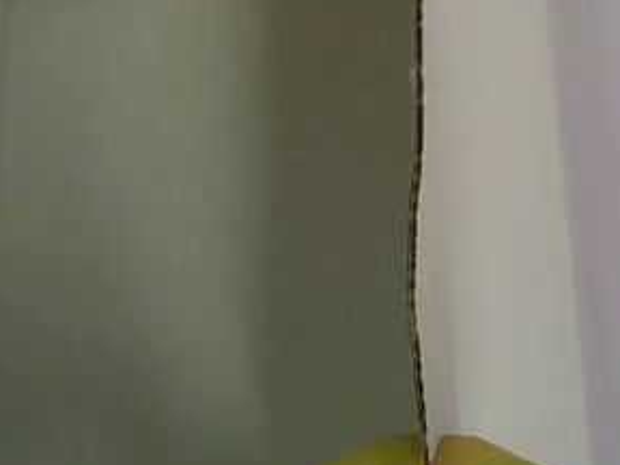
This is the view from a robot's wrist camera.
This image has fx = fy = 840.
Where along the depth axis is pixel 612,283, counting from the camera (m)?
0.552 m

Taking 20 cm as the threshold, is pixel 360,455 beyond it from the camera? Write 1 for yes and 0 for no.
0

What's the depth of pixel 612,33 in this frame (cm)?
49.7 cm

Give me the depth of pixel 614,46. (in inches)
19.6 in

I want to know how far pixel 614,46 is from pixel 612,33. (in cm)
0.8 cm

